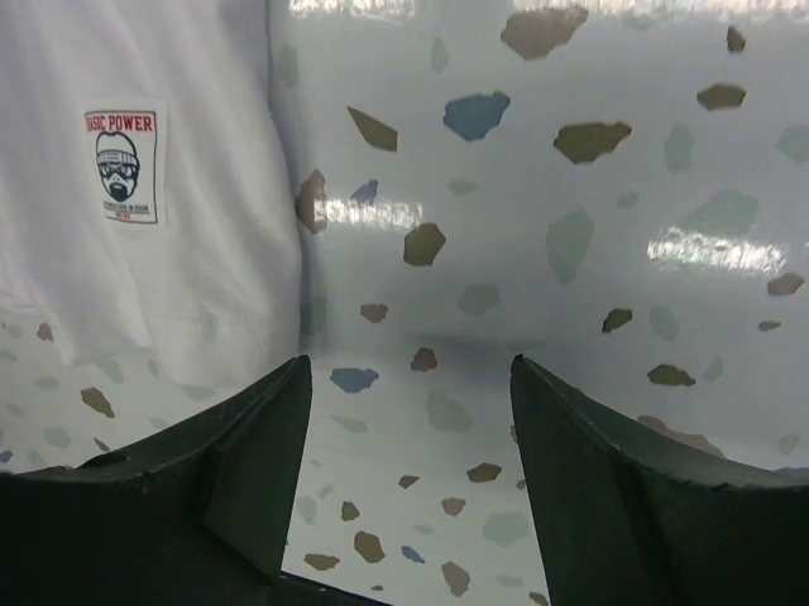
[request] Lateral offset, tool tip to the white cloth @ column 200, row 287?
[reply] left: 0.068 m
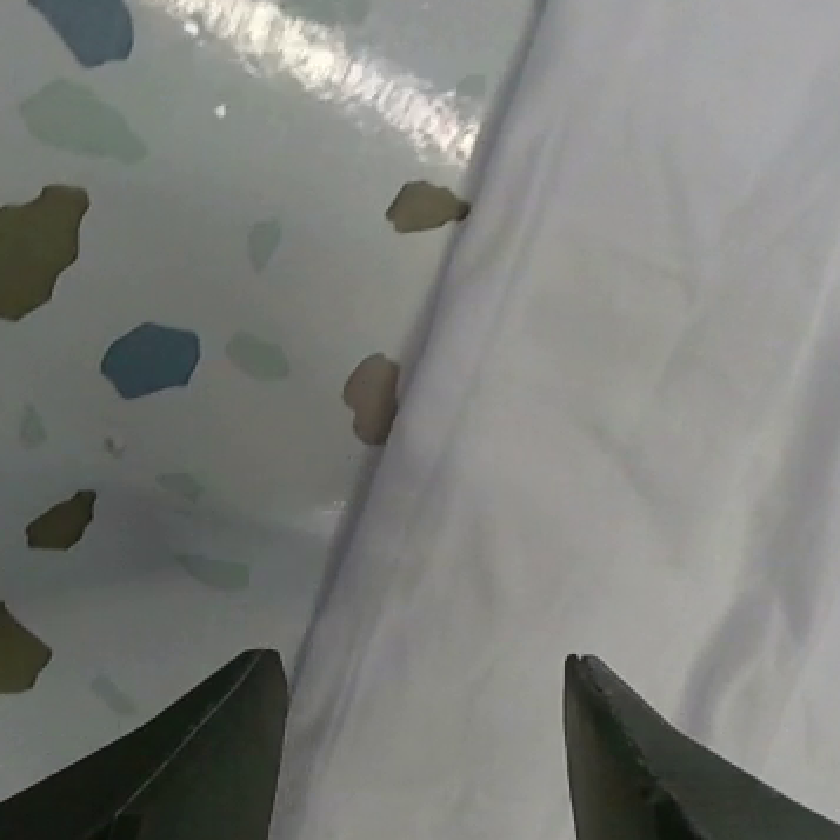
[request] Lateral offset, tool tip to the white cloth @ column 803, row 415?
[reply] right: 0.088 m
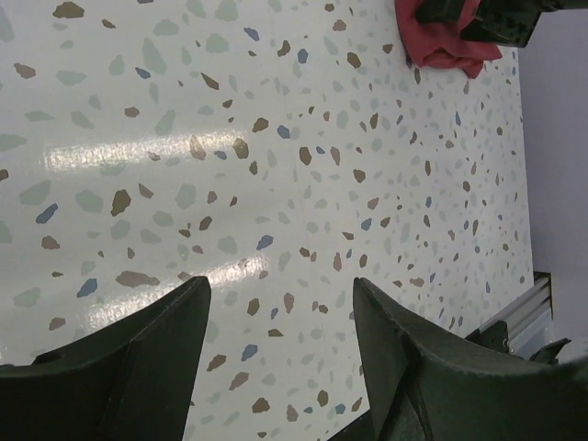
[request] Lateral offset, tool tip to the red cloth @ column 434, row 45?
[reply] right: 0.173 m
